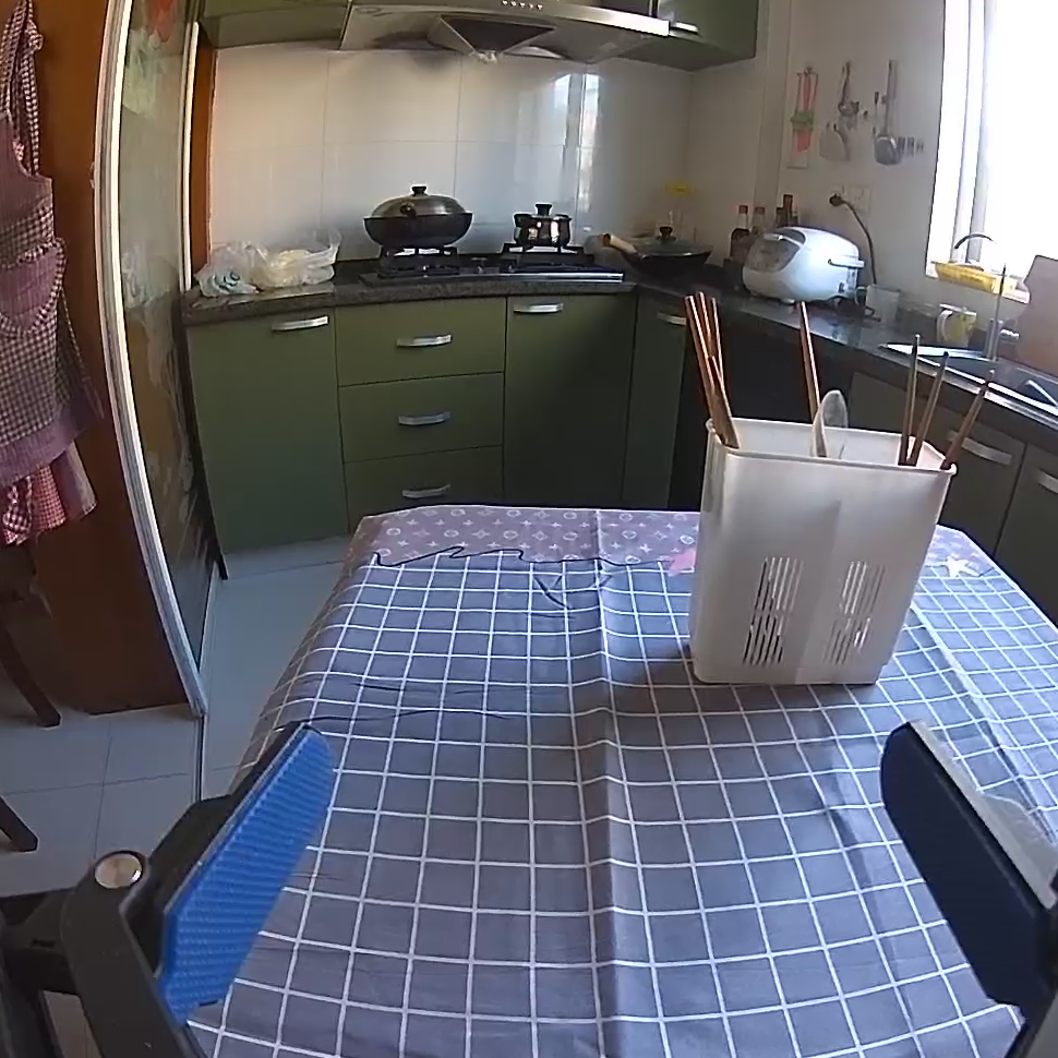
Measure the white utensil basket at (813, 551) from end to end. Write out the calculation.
Actual size ≈ 16.3 cm
Edge pixels: (805, 683), (833, 428)
Apparent size = √((833 − 805)² + (683 − 428)²) = 257 px
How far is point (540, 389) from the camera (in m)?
1.898
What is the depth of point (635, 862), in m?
0.295
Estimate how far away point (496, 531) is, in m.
0.588
